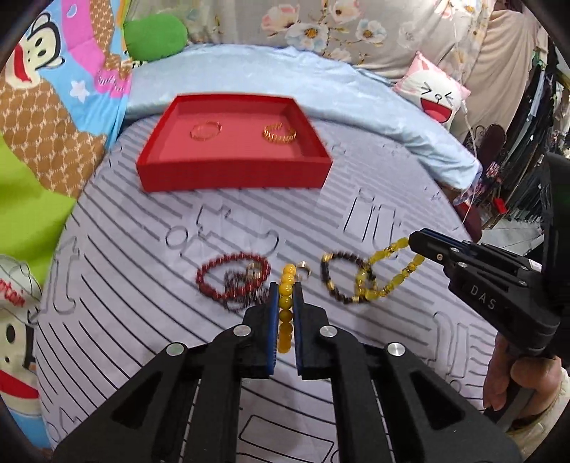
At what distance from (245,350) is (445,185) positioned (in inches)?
29.03

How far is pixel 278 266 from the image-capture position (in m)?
0.216

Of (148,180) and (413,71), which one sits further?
(413,71)

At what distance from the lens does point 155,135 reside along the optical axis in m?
0.251

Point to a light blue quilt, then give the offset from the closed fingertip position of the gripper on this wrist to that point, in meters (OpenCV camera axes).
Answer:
[320,93], offset (0.095, -0.402, 0.363)

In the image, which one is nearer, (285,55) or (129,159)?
(129,159)

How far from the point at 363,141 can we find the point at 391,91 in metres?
0.754

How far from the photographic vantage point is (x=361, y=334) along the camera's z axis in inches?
7.36

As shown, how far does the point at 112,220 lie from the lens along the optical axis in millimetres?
202

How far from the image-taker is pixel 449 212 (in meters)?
0.343

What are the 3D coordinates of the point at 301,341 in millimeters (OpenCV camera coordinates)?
(6, 39, 70)

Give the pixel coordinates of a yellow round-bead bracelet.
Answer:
[285, 306]

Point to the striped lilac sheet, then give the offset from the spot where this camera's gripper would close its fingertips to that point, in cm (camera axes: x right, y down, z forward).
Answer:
[142,249], offset (-14.8, -1.6, 6.3)

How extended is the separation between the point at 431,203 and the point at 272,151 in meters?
0.301

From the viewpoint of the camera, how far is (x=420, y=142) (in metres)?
0.504

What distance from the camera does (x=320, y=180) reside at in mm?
279

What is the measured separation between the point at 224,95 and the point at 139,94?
8.66 inches

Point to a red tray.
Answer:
(232, 175)

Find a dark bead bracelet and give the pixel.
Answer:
[341,281]

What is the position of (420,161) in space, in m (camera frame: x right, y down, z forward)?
(0.394, -0.204, 0.528)

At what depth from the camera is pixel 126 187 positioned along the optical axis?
0.233 meters

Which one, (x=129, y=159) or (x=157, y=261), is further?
(x=129, y=159)
